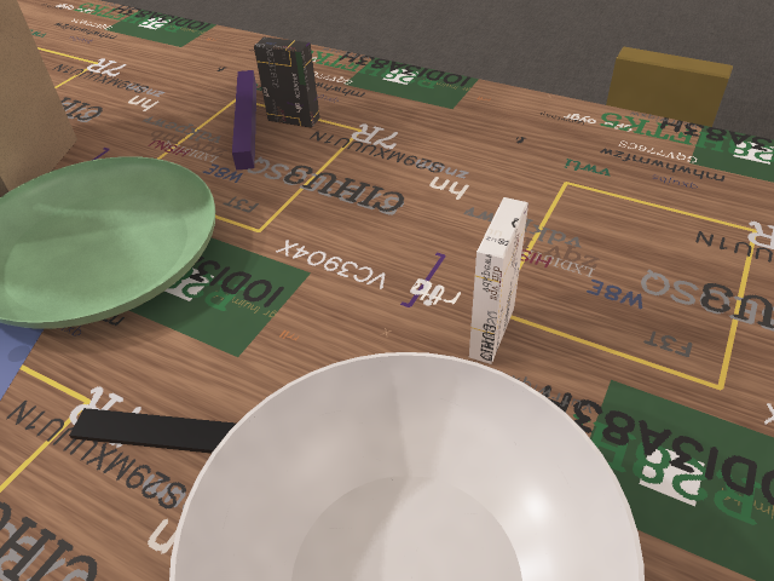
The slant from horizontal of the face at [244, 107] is 0°.
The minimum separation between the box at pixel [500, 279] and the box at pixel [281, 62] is 9.0 inches.
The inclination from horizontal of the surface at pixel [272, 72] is 90°.
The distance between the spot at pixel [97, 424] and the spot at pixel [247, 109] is 11.0 inches.
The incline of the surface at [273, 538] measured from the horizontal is 36°.
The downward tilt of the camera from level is 45°.
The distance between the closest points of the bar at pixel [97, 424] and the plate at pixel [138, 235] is 2.0 inches.
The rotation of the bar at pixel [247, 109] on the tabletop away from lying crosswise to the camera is 83°.
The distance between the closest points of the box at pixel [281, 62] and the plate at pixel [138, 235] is 3.8 inches.
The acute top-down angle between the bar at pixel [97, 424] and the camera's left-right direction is 8°.
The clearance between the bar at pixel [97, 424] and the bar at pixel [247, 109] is 8.3 inches.
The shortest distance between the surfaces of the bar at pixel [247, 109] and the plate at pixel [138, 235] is 1.4 inches.
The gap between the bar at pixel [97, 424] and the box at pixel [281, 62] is 10.7 inches.
